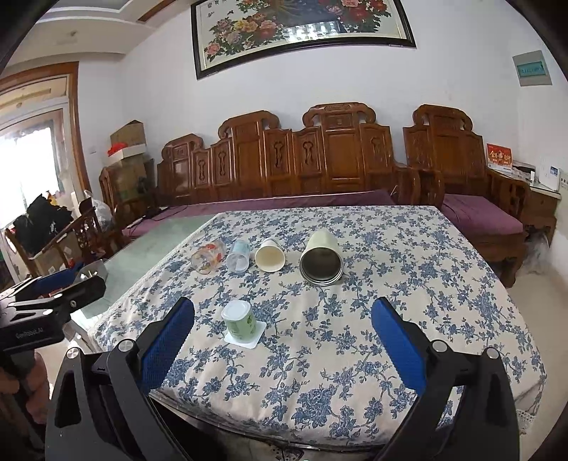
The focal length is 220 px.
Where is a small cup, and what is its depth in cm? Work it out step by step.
Pixel: (271, 258)
Edges: (262, 242), (277, 270)
Apparent span = sqrt((277 - 262)**2 + (270 - 242)**2) = 32 px
Physical span ~ 7.8 cm
Depth = focal length * physical span / apparent span = 220 * 7.8 / 32 = 53.6 cm
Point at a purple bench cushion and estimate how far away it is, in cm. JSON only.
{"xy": [464, 216], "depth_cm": 79.4}
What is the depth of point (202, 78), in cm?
145.4
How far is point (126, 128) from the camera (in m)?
1.62
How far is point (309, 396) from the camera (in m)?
0.24
